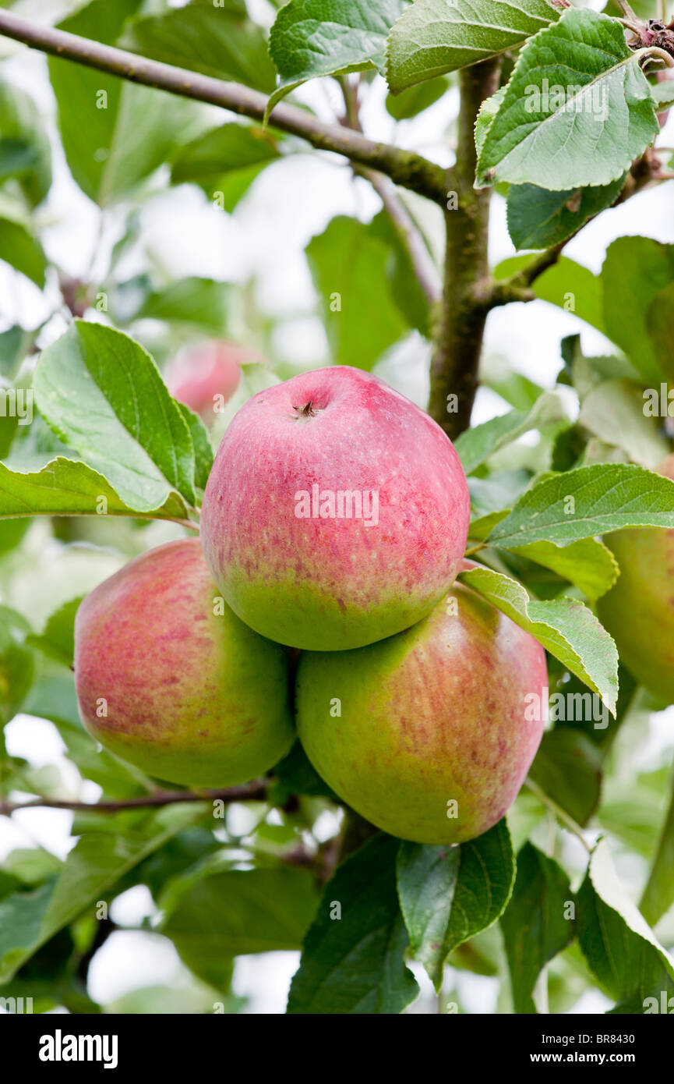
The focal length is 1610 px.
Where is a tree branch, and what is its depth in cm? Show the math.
Pixel: (464, 267)
Endpoints: (451, 436), (477, 65)
Span in pixels = √((477 - 451)² + (436 - 65)²) = 372 px
True span ≈ 11.9 cm
Depth = focal length · true span / span in pixels = 1610 · 11.9 / 372 = 51.5 cm
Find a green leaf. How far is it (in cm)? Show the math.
Pixel: (117, 413)
Endpoints: (61, 337), (191, 502)
Span in pixels = √((191 - 61)² + (502 - 337)²) = 210 px
True span ≈ 6.4 cm
Depth = focal length · true span / span in pixels = 1610 · 6.4 / 210 = 49.1 cm
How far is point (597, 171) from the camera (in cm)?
41.5
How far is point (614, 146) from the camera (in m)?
0.421
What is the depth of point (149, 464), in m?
0.491
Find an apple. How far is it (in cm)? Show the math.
Pixel: (334, 511)
Endpoints: (319, 648), (351, 369)
Span in pixels = √((351 - 319)² + (648 - 369)²) = 281 px
True span ≈ 7.3 cm
Depth = focal length · true span / span in pixels = 1610 · 7.3 / 281 = 41.8 cm
